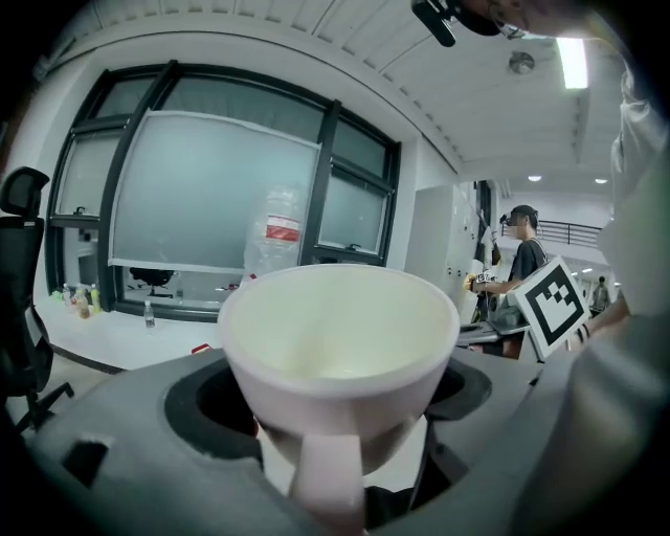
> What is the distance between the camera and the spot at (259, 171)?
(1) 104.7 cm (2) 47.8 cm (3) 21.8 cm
1
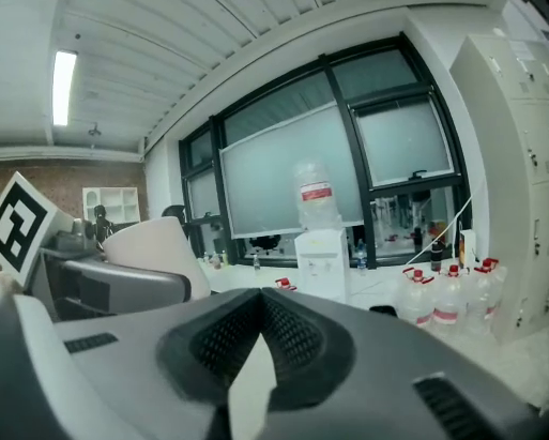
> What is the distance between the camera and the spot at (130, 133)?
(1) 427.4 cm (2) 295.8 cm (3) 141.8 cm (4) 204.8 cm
4
